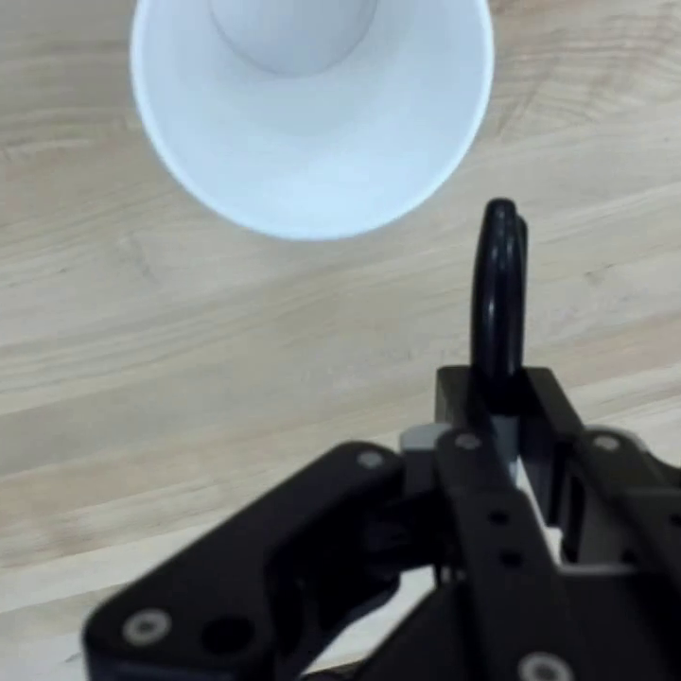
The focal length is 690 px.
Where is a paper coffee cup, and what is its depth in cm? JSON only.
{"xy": [316, 142], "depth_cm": 23.0}
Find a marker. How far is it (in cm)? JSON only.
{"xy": [498, 284], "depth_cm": 15.9}
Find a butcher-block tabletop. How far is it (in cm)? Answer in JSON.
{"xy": [141, 398], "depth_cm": 37.0}
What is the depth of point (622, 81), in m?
0.298
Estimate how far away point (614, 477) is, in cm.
11.6
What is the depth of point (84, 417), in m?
0.373
